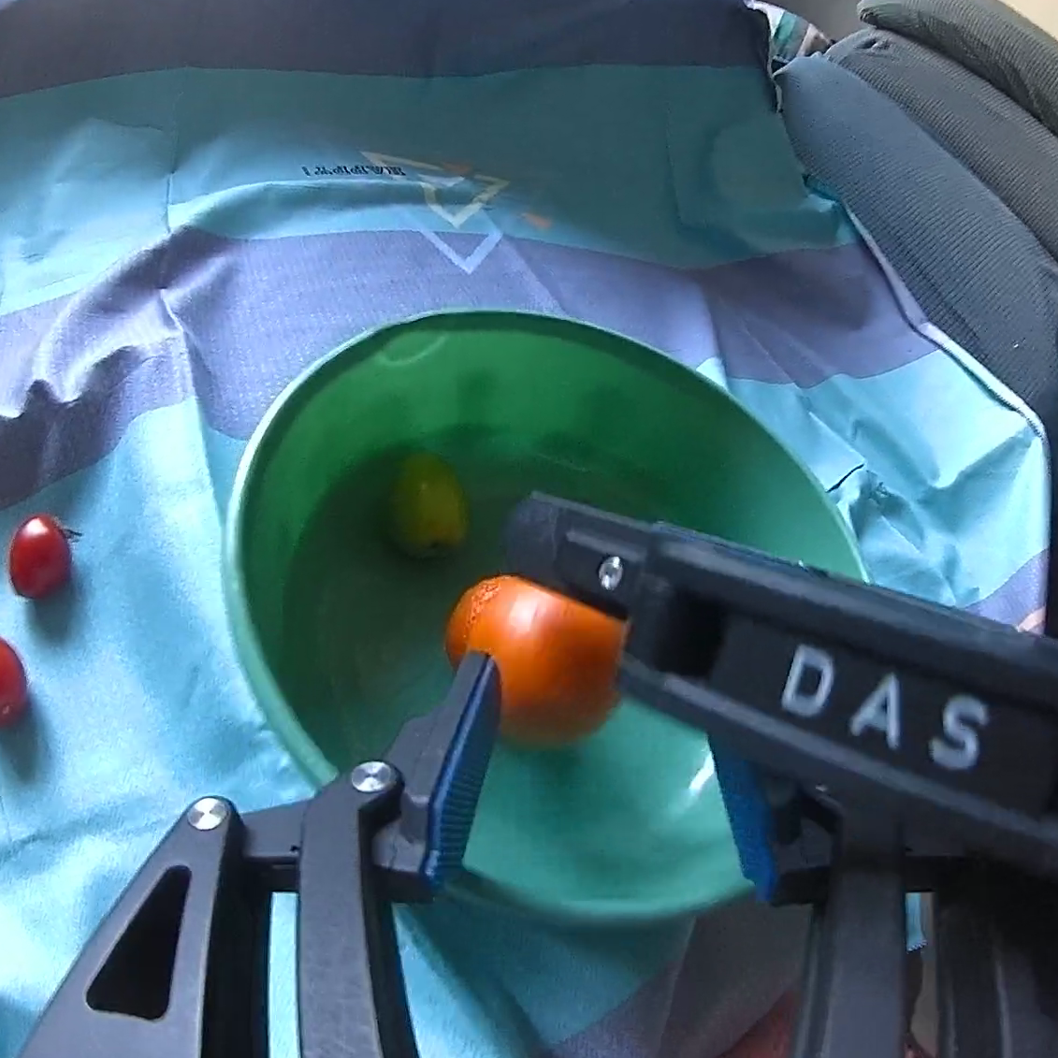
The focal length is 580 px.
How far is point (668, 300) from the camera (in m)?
0.456
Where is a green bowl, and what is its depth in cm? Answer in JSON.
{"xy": [307, 512], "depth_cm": 17.2}
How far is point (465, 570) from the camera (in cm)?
21.6
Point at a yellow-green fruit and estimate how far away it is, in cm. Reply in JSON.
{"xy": [428, 507], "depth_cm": 20.0}
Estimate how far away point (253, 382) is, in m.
0.224
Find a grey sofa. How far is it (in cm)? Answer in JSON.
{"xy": [933, 147], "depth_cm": 57.4}
